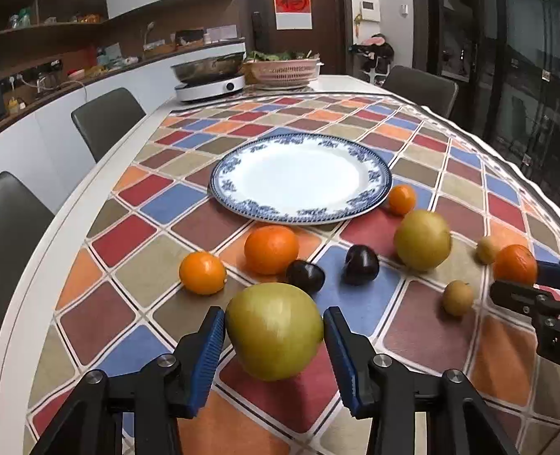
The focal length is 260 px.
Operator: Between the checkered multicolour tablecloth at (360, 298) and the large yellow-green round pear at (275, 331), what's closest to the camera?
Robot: The large yellow-green round pear.
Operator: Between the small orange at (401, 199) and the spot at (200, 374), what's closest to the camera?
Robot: The spot at (200, 374).
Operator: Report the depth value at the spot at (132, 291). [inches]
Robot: ~7.6 inches.
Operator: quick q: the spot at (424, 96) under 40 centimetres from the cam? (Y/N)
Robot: N.
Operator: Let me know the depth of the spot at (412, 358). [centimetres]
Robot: ~13.8 centimetres.
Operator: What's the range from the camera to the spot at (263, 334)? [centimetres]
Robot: ~9.4 centimetres.
